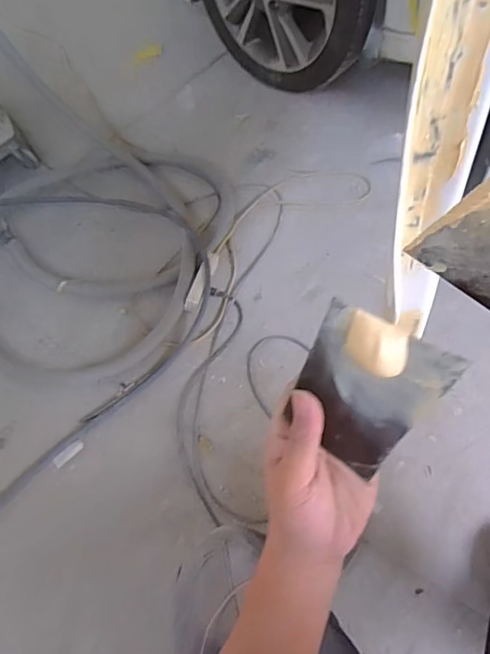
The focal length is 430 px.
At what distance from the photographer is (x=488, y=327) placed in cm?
83.1

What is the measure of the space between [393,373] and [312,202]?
1053 mm

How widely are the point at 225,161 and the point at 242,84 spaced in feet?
1.502

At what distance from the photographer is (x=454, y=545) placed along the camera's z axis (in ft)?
2.414

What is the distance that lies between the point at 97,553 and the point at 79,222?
84.1 cm

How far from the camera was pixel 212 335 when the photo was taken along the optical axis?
1.013 m

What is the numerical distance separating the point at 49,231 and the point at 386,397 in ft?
3.884

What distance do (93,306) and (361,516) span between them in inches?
36.43

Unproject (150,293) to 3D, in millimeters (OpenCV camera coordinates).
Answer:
(-230, -77, 1104)

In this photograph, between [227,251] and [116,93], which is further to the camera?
[116,93]

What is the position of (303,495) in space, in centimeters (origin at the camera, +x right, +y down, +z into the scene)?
(3.7, 10.7, 26.5)

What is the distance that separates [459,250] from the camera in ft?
0.670

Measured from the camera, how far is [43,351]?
103.7 centimetres

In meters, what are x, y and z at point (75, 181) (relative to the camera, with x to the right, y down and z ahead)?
(-0.489, -0.415, 1.340)

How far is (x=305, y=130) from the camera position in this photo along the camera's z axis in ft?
4.573

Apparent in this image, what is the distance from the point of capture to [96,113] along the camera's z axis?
151.3cm

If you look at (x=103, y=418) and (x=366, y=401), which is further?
(x=103, y=418)

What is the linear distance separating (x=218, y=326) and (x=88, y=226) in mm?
486

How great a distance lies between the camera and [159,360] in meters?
1.001

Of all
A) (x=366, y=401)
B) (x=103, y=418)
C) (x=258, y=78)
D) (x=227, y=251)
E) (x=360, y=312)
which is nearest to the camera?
(x=360, y=312)

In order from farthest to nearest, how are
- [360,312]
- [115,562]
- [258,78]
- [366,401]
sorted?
[258,78]
[115,562]
[366,401]
[360,312]

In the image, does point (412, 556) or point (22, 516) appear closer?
point (412, 556)

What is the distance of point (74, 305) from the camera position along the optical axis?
1.079 metres
